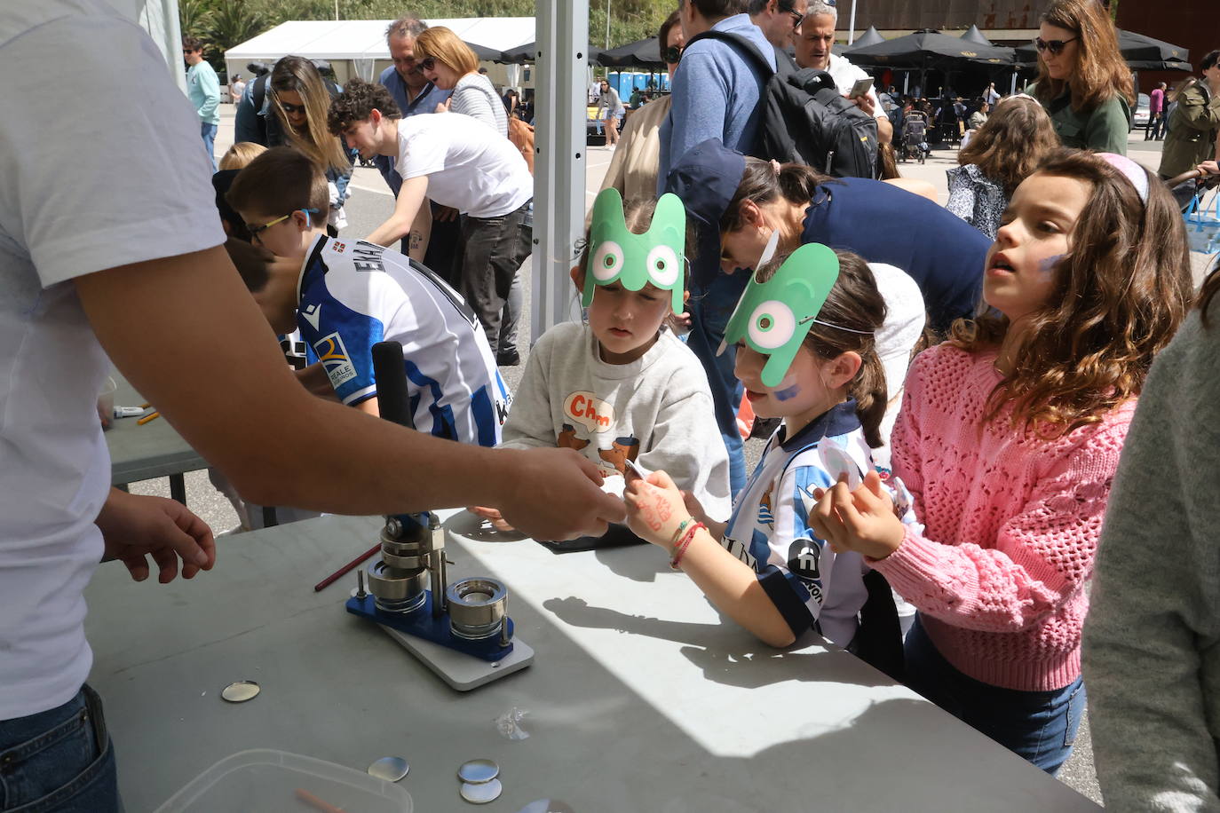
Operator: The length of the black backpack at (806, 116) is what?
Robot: 0.49 m
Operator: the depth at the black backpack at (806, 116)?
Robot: 2.93 m
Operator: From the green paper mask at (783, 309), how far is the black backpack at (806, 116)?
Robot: 1.45 m
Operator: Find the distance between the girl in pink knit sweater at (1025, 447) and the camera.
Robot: 1.60 m
